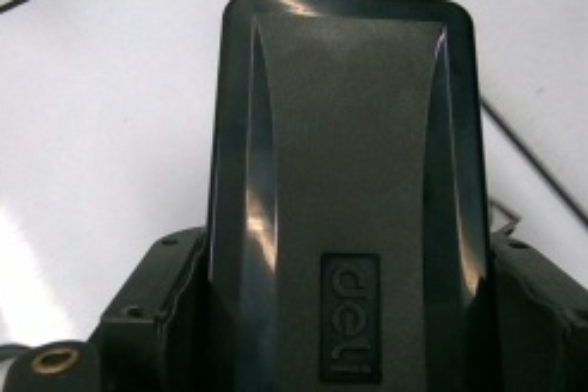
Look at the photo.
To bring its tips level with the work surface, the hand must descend 1.9 in.
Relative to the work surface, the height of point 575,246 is 0.0 in.
